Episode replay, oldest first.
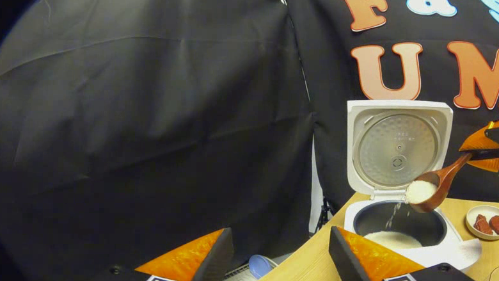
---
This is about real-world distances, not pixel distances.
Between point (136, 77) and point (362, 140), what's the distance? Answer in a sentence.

It's about 60.2 cm.

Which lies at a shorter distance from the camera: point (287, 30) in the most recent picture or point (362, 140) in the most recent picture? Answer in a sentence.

Point (362, 140) in the most recent picture is nearer the lens.

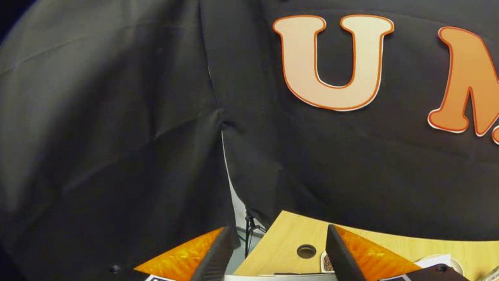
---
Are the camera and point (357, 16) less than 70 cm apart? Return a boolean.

True

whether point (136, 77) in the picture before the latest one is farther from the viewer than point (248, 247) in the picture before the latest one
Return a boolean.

False

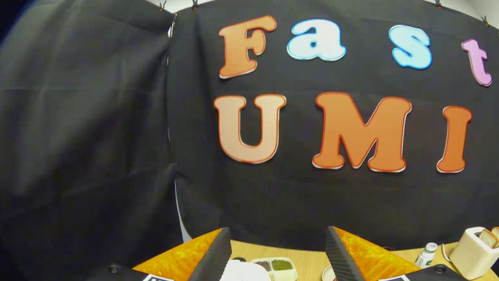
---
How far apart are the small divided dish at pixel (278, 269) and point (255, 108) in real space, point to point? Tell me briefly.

roughly 69.2 cm

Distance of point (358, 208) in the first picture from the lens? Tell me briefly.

Roughly 37.8 cm.

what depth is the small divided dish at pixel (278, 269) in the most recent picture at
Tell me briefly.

Roughly 56.3 cm.

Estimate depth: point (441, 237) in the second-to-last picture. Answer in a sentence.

I'd estimate 36.3 cm.

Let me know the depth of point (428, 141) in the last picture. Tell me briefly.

51.6 cm, roughly.

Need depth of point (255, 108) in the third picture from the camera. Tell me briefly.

Close to 80.9 cm.

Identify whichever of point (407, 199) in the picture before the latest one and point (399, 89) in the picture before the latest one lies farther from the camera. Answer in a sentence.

The more distant is point (407, 199) in the picture before the latest one.

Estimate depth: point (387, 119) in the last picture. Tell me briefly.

58.0 cm.

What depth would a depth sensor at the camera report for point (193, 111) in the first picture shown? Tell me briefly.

Roughly 61.2 cm.

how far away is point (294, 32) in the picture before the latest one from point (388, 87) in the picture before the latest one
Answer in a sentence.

I'd say 31.1 cm.

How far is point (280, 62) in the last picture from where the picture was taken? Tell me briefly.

Approximately 75.9 cm.

